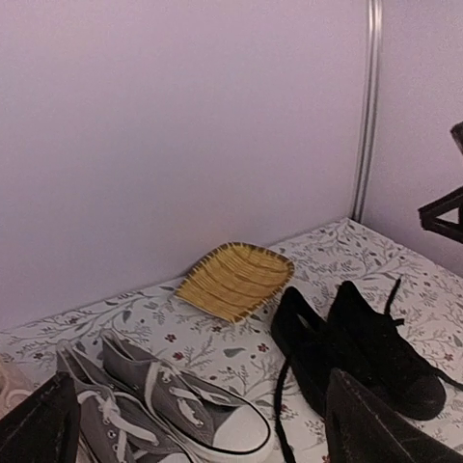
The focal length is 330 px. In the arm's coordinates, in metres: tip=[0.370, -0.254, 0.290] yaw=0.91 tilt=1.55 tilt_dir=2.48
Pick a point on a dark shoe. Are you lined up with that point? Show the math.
Dark shoe: at (410, 380)
Spot straight below the gripper: below the picture
Offset right in the picture ≈ 0.269 m
Offset up in the picture ≈ 0.151 m
Picture right, in the arm's axes = (cos(yaw), sin(yaw)) = (cos(0.91), sin(0.91)) = (0.614, 0.790)
Picture up, in the arm's axes = (-sin(yaw), cos(yaw)) = (-0.790, 0.614)
Move = offset right * picture right + offset up * picture up = 0.269 * (0.614, 0.790) + 0.151 * (-0.790, 0.614) = (0.046, 0.305) m
Target = tip + move = (0.370, -0.254) + (0.046, 0.305) = (0.416, 0.051) m
Distance to move = sqrt(0.046^2 + 0.305^2) = 0.308 m
Lined up (within 0.02 m)? 0.308 >= 0.02, so no
